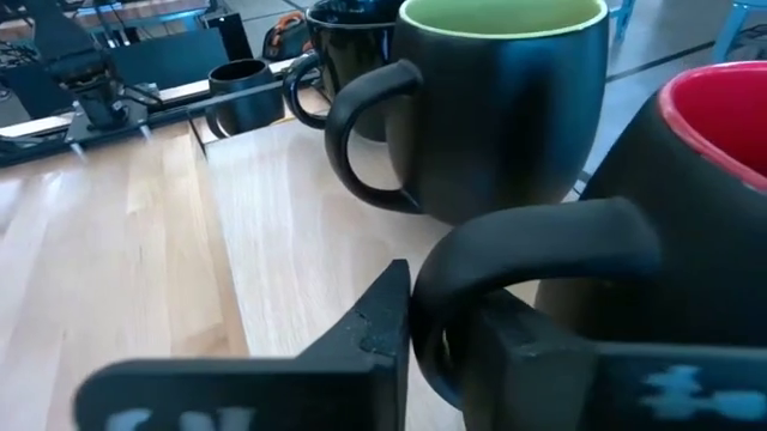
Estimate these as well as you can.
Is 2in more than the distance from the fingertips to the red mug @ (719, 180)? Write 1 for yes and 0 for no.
0
